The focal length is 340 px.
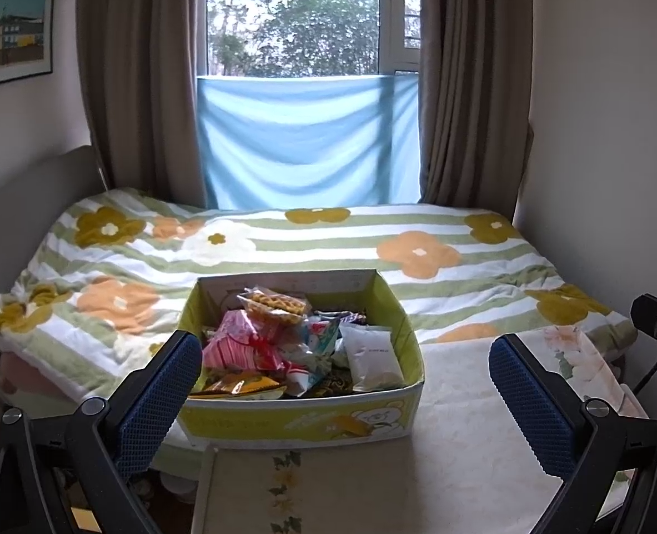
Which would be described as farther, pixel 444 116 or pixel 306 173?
pixel 306 173

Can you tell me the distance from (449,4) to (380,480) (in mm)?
1575

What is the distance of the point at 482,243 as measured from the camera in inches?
47.47

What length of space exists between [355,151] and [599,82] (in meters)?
1.157

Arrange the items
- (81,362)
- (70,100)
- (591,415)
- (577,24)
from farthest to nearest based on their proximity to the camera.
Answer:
1. (70,100)
2. (577,24)
3. (81,362)
4. (591,415)

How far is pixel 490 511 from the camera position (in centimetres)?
30.8

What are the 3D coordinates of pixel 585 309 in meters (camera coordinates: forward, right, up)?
(0.748, 0.702, -0.137)

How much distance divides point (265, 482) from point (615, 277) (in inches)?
45.66

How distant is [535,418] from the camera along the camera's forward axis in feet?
0.255

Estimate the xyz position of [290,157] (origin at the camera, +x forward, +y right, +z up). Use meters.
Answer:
(1.604, -0.187, 0.529)

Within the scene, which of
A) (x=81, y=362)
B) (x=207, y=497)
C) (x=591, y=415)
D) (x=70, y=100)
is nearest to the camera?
(x=591, y=415)

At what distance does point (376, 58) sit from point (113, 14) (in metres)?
1.275

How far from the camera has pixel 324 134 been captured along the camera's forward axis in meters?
1.553

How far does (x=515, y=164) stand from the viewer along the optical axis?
137.7 centimetres

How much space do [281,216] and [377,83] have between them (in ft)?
2.543

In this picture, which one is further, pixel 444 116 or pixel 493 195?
pixel 493 195

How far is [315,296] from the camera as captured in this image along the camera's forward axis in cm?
57.1

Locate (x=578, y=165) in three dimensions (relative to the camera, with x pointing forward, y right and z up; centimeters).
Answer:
(99.4, 94.0, 36.0)

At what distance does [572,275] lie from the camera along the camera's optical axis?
1089 millimetres

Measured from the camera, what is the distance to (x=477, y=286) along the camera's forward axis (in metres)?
1.008

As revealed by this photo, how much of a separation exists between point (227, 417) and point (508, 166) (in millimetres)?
1561

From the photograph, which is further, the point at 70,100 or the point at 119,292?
the point at 70,100

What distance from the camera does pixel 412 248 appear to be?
1191mm
